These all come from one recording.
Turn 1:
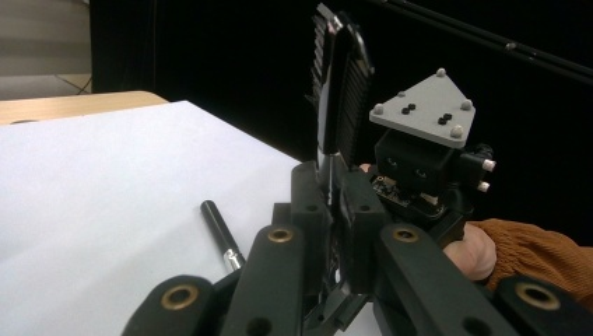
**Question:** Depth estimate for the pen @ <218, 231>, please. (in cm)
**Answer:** 29.8 centimeters

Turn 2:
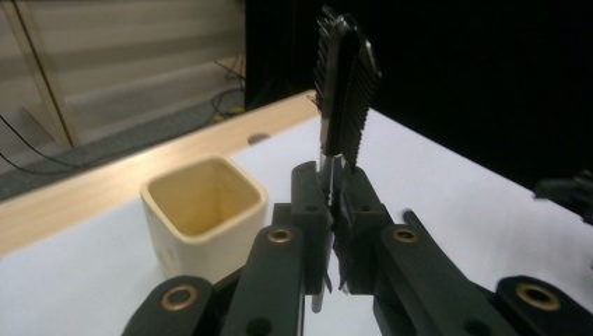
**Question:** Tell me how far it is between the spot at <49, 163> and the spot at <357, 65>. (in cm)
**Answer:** 159.7 centimeters

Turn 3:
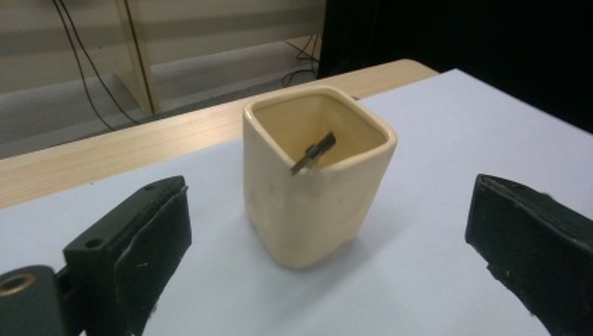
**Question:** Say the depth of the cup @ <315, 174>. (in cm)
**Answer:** 15.9 centimeters

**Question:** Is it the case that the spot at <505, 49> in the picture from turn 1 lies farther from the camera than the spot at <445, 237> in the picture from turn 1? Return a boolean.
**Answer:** True

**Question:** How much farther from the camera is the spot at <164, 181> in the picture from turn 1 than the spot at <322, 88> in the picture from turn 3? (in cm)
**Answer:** 13.1 centimeters

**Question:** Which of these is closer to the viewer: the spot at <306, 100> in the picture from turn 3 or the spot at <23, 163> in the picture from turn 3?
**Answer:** The spot at <306, 100> in the picture from turn 3

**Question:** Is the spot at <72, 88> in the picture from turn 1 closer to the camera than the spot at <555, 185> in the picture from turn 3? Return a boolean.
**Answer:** False

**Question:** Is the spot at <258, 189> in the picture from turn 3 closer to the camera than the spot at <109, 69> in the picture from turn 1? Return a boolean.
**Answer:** True

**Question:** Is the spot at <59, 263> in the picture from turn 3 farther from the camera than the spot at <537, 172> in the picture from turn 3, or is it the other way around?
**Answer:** The spot at <537, 172> in the picture from turn 3

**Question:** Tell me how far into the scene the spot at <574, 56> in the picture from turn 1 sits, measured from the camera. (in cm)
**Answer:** 71.3 centimeters

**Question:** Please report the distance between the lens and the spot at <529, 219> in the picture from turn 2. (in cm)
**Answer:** 45.2 centimeters

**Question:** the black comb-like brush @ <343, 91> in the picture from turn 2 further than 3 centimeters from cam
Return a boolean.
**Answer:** True

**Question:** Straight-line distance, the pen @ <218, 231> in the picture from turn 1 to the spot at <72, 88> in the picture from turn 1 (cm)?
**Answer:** 185.1 centimeters

